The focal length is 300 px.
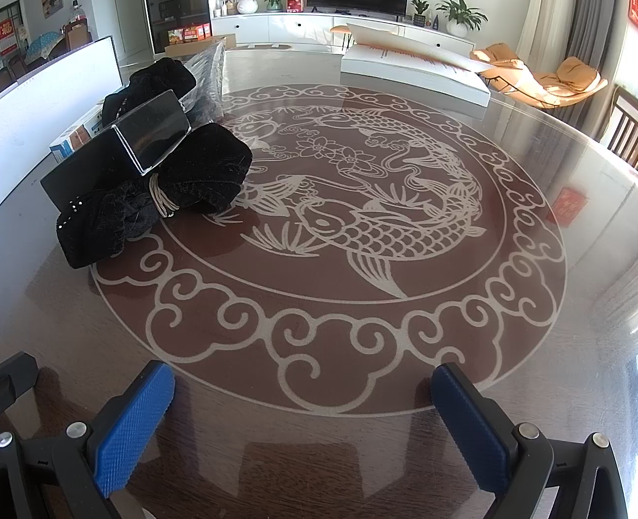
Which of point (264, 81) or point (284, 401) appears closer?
point (284, 401)

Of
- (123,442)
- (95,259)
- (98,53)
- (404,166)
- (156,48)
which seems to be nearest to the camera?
(123,442)

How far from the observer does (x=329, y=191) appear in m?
0.185

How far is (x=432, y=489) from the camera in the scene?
85 millimetres

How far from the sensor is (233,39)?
2.286 m

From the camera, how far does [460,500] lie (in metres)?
0.081

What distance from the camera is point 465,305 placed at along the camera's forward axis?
0.138 meters

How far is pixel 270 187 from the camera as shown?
18.5 centimetres

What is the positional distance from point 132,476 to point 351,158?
226mm

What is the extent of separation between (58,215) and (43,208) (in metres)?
0.033

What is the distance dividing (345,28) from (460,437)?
8.757 feet

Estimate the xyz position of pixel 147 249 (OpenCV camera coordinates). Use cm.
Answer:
(-9.5, -0.7, 15.0)

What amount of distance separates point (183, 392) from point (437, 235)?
15.3 cm

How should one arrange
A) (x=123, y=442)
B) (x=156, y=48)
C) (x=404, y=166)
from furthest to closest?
(x=156, y=48) → (x=404, y=166) → (x=123, y=442)

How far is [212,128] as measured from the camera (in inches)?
6.03

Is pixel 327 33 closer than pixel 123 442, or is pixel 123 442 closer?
pixel 123 442

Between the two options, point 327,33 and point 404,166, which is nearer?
point 404,166

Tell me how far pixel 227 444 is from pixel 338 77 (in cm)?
39.5

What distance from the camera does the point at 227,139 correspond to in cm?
15.3

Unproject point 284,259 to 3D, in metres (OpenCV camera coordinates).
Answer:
(-0.017, 0.000, 0.150)

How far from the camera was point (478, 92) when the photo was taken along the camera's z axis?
1.067ft

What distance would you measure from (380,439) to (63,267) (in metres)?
0.196

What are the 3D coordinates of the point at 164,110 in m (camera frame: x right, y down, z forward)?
(-0.086, -0.086, 0.141)
